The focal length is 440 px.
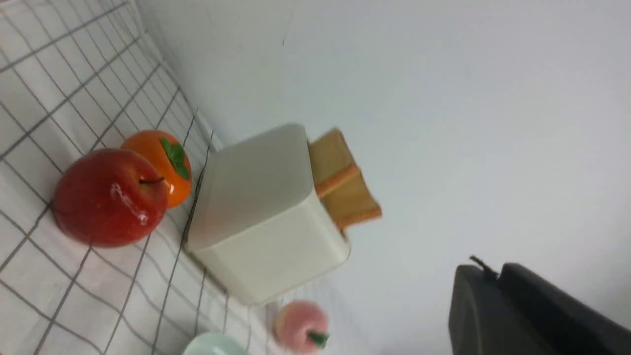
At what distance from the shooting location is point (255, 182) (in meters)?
0.516

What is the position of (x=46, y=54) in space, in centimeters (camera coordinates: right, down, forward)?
(-25.4, -12.0, 41.9)

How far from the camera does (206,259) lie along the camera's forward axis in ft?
1.588

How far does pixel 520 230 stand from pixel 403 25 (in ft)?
1.673

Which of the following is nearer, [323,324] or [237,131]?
[323,324]

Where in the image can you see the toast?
[345,184]

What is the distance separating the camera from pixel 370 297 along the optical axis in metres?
1.046

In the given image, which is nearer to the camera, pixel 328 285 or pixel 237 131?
pixel 237 131

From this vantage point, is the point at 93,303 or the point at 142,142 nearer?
the point at 93,303

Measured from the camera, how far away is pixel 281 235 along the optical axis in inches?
18.80

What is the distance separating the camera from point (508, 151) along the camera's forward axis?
32.37 inches

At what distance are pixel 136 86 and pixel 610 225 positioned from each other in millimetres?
932

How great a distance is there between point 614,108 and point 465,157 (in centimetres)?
26.0

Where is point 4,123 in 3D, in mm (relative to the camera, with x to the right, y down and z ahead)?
(-231, -44, 328)

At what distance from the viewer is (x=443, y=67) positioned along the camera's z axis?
736 mm

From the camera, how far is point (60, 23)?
47.0 centimetres

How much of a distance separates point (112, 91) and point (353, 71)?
0.383 m

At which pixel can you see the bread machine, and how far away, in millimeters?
(262, 211), 466 millimeters

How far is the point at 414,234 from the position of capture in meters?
0.943
